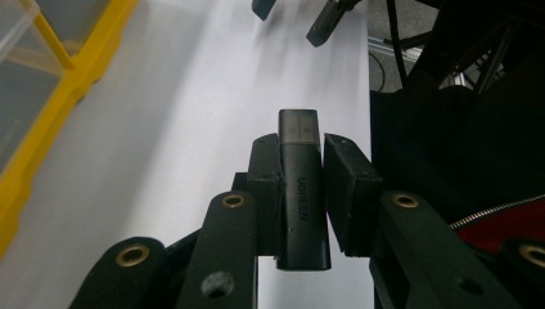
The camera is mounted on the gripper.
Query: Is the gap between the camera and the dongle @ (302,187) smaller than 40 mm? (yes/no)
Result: No.
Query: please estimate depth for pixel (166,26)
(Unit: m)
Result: 0.31 m.
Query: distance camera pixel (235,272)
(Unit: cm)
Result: 5 cm.
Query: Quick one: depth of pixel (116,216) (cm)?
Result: 22 cm.
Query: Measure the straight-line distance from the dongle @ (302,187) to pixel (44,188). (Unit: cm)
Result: 23 cm.
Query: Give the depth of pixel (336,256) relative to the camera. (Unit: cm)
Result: 25 cm.
